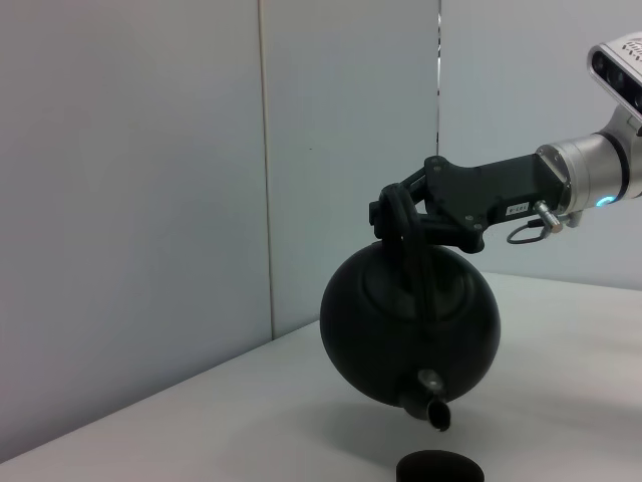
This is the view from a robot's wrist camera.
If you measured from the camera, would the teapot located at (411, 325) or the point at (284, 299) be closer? the teapot located at (411, 325)
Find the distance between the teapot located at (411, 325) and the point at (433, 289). 2.7cm
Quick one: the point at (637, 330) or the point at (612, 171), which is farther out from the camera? the point at (637, 330)
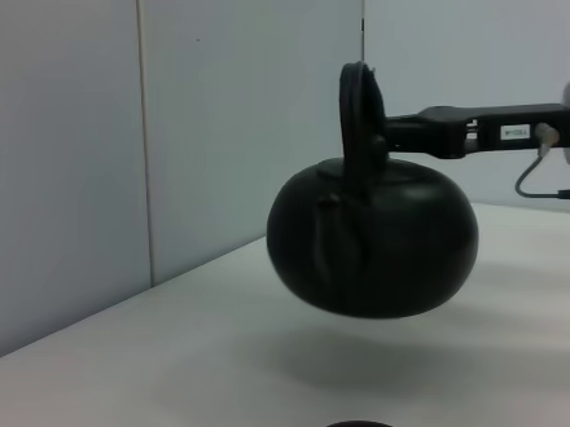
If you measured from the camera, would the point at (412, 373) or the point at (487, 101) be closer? the point at (412, 373)
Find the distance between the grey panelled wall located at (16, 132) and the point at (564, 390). 39.3cm
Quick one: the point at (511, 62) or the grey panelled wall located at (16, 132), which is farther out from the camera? the point at (511, 62)
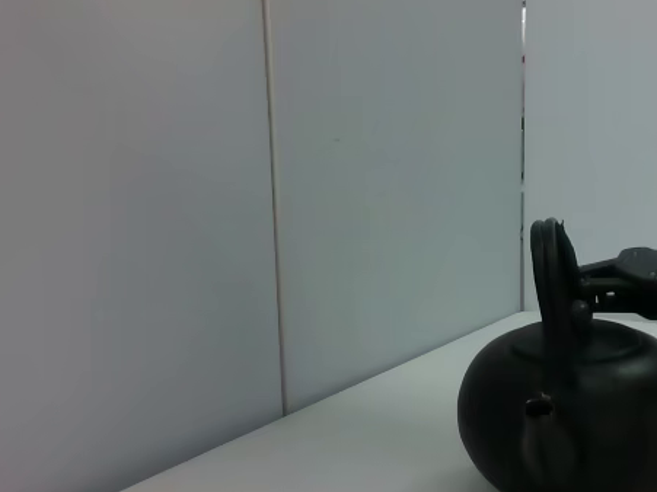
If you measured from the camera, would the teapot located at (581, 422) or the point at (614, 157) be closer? the teapot located at (581, 422)
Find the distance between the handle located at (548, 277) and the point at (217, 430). 27.9cm
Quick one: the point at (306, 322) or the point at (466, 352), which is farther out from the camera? the point at (466, 352)
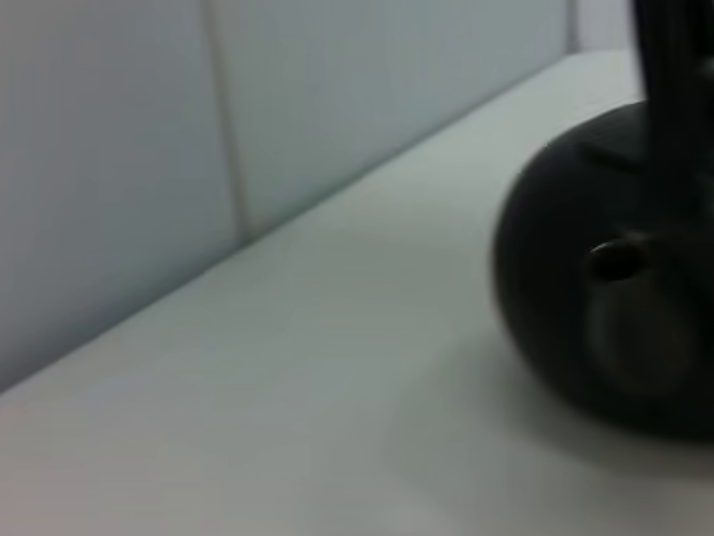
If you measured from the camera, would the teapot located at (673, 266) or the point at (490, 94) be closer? the teapot located at (673, 266)
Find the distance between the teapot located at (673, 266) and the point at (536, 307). 4.9cm
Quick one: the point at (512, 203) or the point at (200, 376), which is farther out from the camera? the point at (200, 376)
